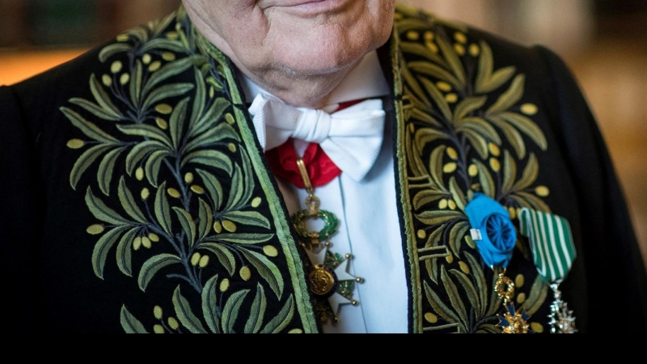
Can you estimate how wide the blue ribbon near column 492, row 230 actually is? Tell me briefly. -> Maybe 3.1 centimetres.
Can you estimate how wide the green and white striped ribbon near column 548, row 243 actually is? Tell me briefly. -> About 3.4 centimetres across.
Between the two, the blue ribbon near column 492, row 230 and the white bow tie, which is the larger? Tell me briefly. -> Larger one: the white bow tie.
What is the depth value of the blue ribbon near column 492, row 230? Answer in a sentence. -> I'd say 99.2 centimetres.
